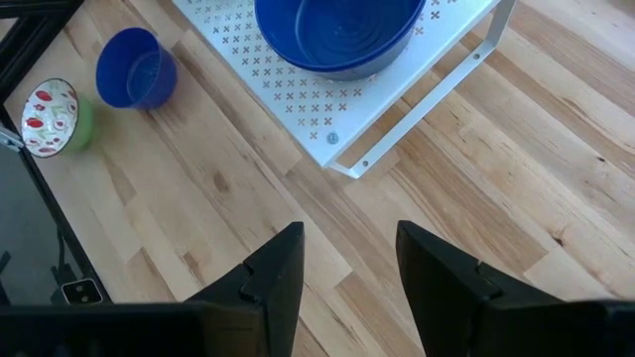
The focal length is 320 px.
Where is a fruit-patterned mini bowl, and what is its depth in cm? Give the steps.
Pixel: (58, 110)
Endpoints: (57, 78), (57, 154)
Span in the image = 154 − 78 = 76 px
Real span ≈ 11.8 cm
Depth = focal length × real span ÷ span in the image = 320 × 11.8 ÷ 76 = 49.7 cm
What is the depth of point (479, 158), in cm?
34.3
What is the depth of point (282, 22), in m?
0.241
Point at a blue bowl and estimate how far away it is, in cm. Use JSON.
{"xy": [338, 38], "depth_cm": 24.8}
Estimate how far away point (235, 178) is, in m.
0.433
